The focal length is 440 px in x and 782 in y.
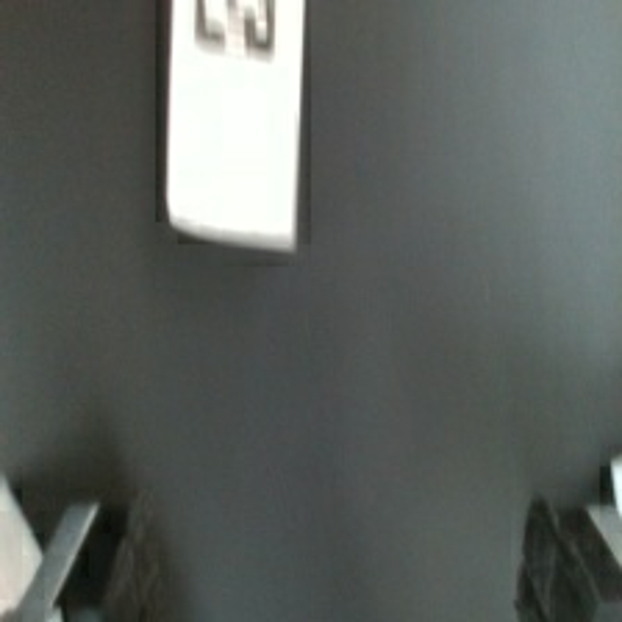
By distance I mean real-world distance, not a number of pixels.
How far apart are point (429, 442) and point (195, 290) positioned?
0.258ft

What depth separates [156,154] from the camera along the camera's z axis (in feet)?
0.453

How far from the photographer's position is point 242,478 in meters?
0.139

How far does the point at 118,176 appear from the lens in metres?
0.138

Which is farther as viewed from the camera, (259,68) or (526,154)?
(526,154)

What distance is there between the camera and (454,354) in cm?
13.8

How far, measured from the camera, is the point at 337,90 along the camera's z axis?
0.137m

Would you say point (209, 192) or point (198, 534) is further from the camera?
point (198, 534)

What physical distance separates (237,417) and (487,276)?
83 millimetres

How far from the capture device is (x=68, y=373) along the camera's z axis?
0.140m

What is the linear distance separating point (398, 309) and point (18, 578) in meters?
0.126

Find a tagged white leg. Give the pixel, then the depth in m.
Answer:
(231, 126), 0.106 m

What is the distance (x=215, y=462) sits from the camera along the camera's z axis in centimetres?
14.0

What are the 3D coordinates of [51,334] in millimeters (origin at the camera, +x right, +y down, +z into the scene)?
(-84, 5, 139)

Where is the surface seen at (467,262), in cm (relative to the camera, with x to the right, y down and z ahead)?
(4.8, -0.8, 13.8)

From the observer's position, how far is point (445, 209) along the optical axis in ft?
0.451

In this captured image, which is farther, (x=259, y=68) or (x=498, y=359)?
(x=498, y=359)
